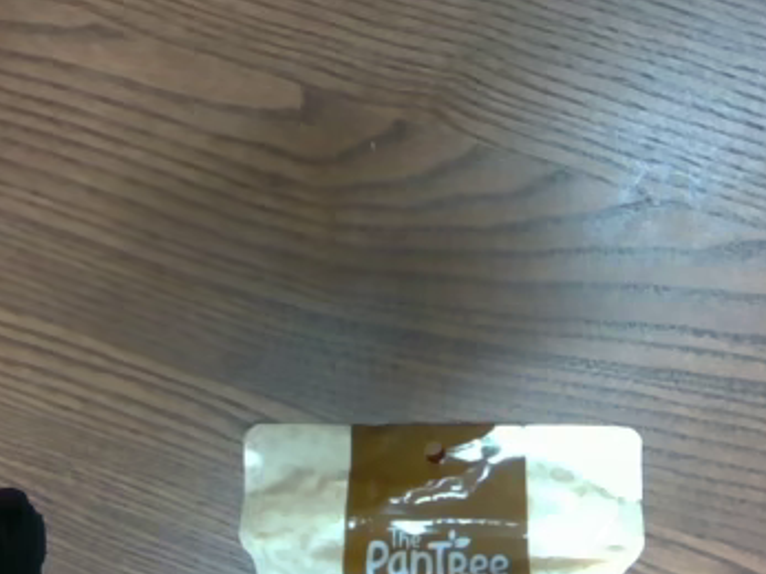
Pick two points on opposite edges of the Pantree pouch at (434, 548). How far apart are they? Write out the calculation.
True span ≈ 16.0 cm
Edge pixels: (246, 548), (641, 548)
Span in pixels = 641 - 246 = 395 px
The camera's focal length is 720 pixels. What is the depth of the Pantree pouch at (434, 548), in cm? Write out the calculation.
Distance from the camera = focal length · true span / span in pixels = 720 · 16.0 / 395 = 29.2 cm
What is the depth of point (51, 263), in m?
0.291
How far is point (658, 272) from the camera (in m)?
0.267
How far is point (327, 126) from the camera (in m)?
0.269
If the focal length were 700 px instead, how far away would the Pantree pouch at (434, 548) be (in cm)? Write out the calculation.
Distance from the camera = focal length · true span / span in pixels = 700 · 16.0 / 395 = 28.4 cm
